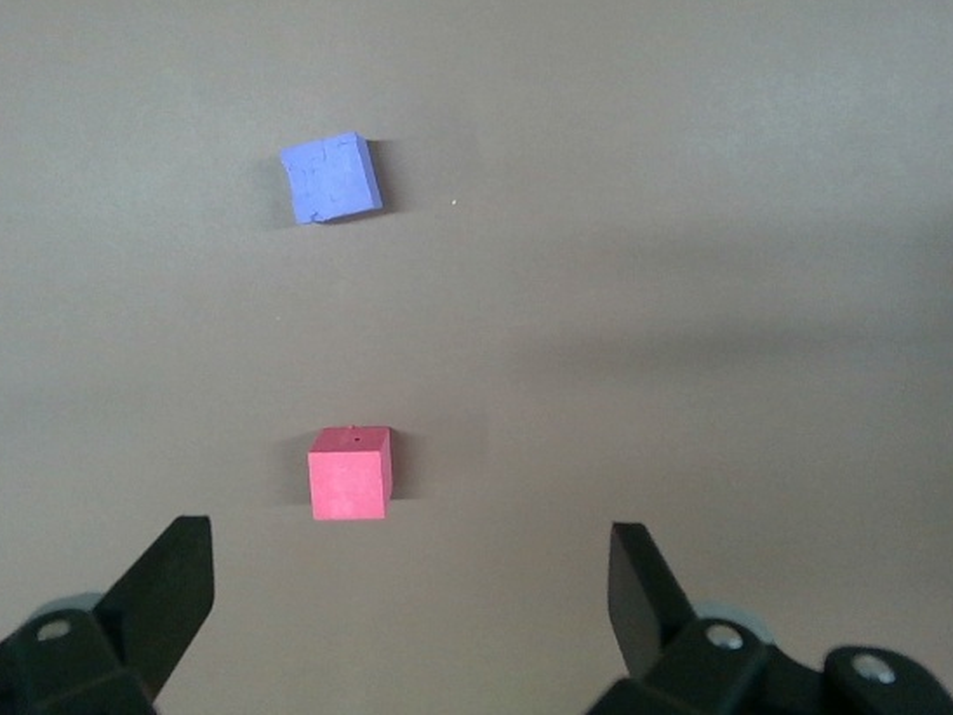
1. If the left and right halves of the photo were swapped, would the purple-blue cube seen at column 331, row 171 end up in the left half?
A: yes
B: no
B
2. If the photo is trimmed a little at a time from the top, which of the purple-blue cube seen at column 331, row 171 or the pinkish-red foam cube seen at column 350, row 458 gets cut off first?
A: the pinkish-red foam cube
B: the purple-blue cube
B
